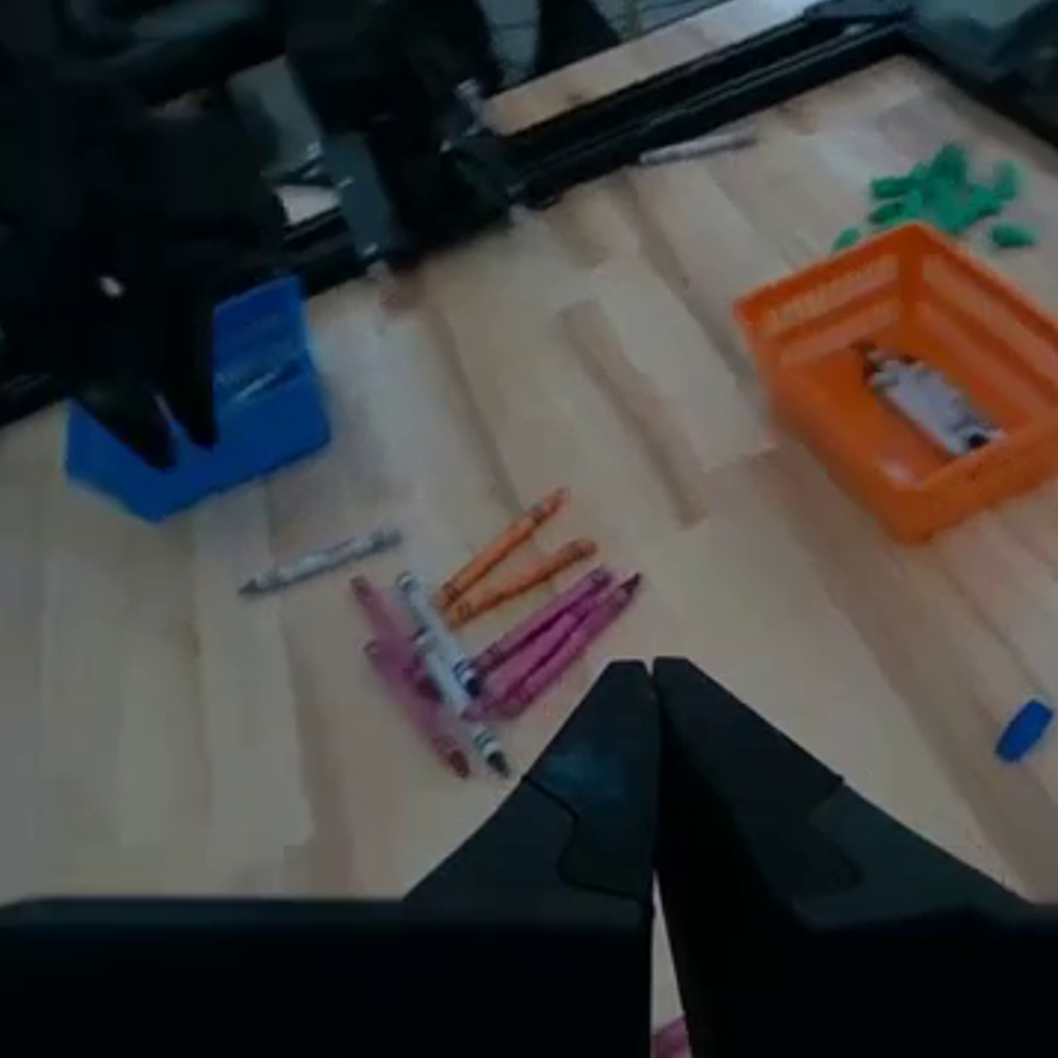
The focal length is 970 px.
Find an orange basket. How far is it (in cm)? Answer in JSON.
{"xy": [902, 294], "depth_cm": 50.8}
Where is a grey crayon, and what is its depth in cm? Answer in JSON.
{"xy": [382, 539], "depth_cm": 51.8}
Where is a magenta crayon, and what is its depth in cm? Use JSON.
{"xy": [592, 583], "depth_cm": 46.0}
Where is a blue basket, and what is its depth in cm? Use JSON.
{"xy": [270, 403], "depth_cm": 54.4}
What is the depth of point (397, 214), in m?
0.68
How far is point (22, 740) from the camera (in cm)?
49.5
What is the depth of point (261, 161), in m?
0.37
